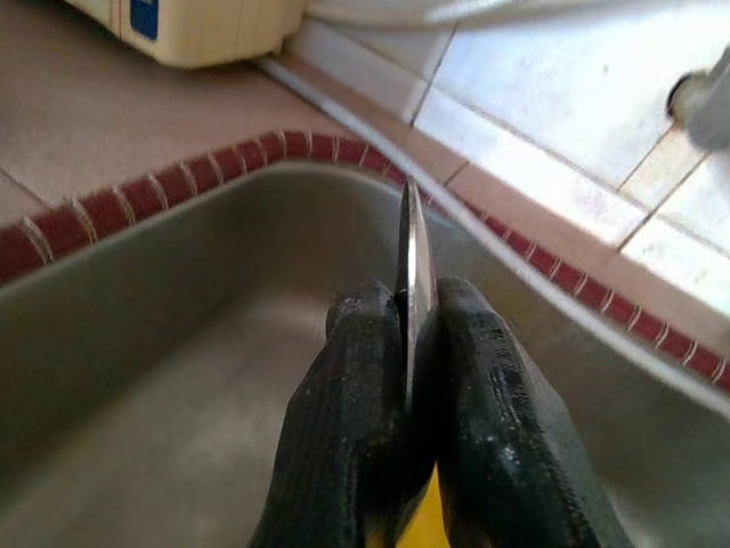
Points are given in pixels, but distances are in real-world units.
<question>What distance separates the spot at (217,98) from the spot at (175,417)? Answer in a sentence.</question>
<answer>The spot at (217,98) and the spot at (175,417) sit about 21.4 centimeters from each other.</answer>
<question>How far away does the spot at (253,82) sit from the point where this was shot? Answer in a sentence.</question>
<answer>The z-distance from the camera to the spot at (253,82) is 33.6 centimeters.</answer>
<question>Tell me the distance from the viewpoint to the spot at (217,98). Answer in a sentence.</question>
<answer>The spot at (217,98) is at a depth of 29.9 centimeters.</answer>
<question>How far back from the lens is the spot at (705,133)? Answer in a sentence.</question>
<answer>The z-distance from the camera to the spot at (705,133) is 23.2 centimeters.</answer>
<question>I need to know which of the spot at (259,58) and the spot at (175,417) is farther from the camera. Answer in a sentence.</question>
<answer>Of the spot at (259,58) and the spot at (175,417), the more remote from the camera is the spot at (259,58).</answer>
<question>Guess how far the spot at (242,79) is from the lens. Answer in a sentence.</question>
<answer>The range from the camera to the spot at (242,79) is 33.2 centimeters.</answer>
